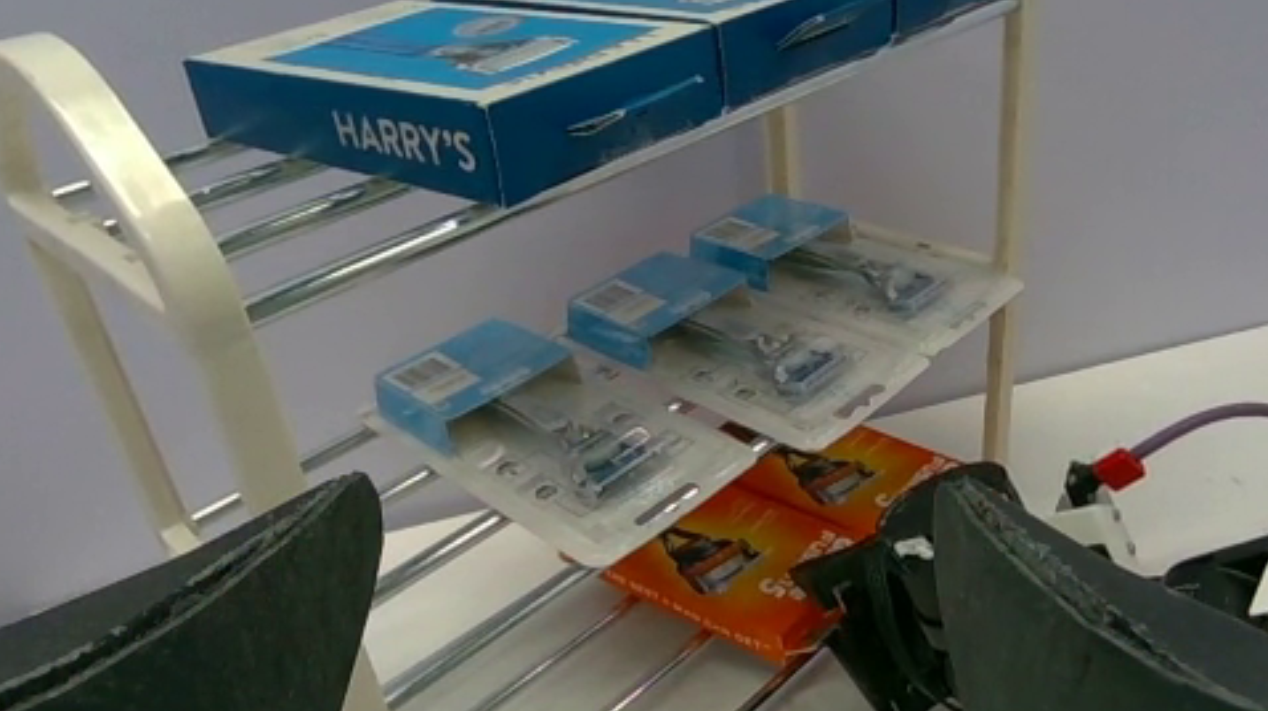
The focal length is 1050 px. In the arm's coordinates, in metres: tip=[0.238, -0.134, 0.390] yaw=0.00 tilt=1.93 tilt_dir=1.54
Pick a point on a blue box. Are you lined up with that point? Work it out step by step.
Blue box: at (478, 104)
Spot straight below the gripper: below the picture
Offset right in the picture ~ -0.062 m
Offset up in the picture ~ 0.189 m
Picture right, in the arm's axes = (cos(yaw), sin(yaw)) = (cos(0.00), sin(0.00)) = (1.000, 0.000)
Picture up, in the arm's axes = (-sin(yaw), cos(yaw)) = (0.000, 1.000)
Move = offset right * picture right + offset up * picture up = -0.062 * (1.000, 0.000) + 0.189 * (0.000, 1.000) = (-0.062, 0.189) m
Target = tip + move = (0.238, -0.134) + (-0.062, 0.189) = (0.176, 0.055) m
Distance to move = sqrt((-0.062)**2 + 0.189**2) = 0.199 m
Lined up (within 0.02 m)? 0.199 >= 0.02, so no
